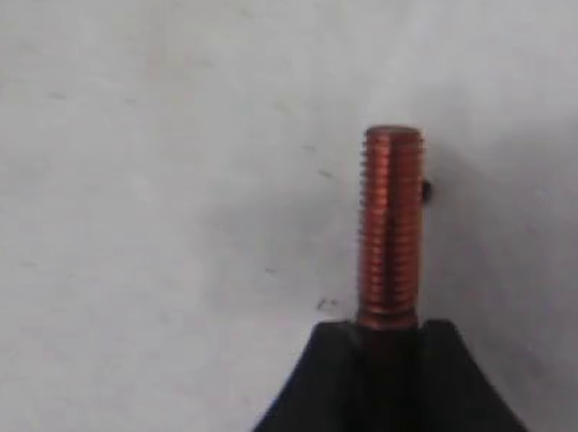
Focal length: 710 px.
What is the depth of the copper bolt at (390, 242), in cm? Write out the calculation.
Actual size ≈ 2.8 cm
Edge pixels: (387, 329), (395, 127)
Size in the image = √((395 - 387)² + (329 - 127)²) = 202 px
Distance = focal length × actual size / size in the image = 710 × 2.8 / 202 = 9.8 cm
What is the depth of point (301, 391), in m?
0.085
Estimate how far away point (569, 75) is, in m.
0.117
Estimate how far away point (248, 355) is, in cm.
13.7
